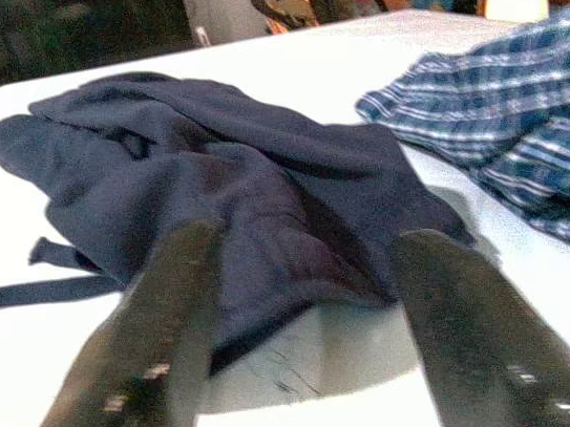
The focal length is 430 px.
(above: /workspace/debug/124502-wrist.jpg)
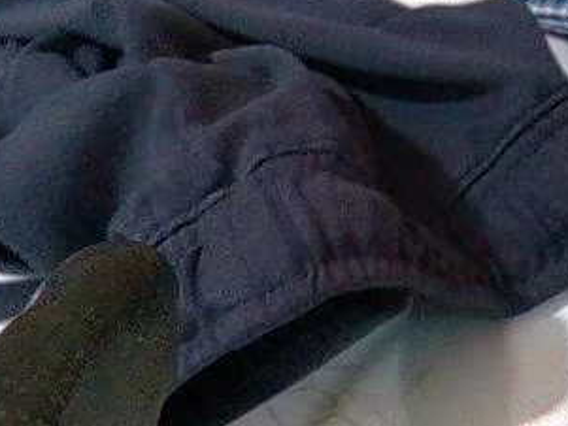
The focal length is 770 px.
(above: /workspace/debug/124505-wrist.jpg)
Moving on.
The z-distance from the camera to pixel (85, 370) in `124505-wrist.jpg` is 0.074 m.
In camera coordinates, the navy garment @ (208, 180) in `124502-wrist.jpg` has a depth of 0.209 m.
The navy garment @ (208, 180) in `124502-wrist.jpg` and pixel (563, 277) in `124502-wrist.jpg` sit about 0.169 m from each other.
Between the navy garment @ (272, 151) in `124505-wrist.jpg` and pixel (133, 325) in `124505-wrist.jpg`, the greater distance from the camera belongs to the navy garment @ (272, 151) in `124505-wrist.jpg`.
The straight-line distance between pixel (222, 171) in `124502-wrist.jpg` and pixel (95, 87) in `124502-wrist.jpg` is 0.221 m.
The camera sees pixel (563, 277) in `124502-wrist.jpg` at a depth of 0.193 m.
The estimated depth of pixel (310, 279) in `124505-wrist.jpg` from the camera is 0.160 m.
